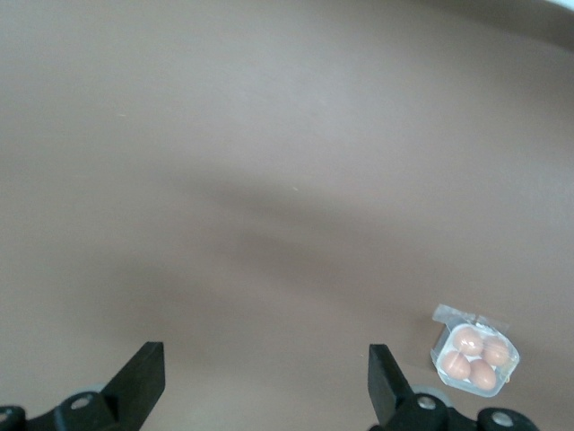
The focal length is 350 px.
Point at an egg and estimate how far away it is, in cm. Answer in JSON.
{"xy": [455, 364], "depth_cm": 54.9}
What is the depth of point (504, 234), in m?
0.542
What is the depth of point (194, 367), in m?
0.595
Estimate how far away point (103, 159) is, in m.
0.515
